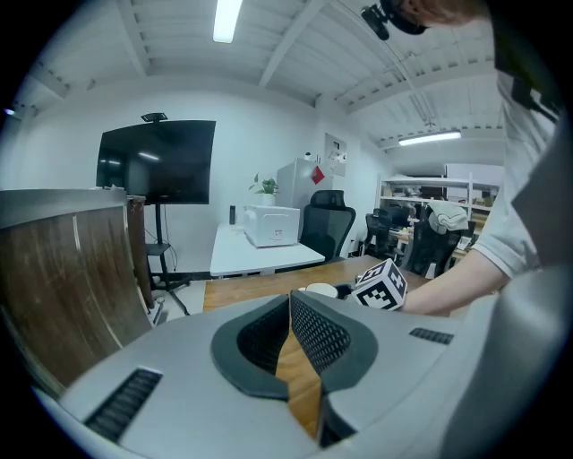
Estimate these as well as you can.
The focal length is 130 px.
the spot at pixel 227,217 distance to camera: 5 ft
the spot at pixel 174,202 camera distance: 3 ft
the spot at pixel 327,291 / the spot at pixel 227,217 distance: 5 ft
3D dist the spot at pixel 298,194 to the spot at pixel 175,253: 5 ft
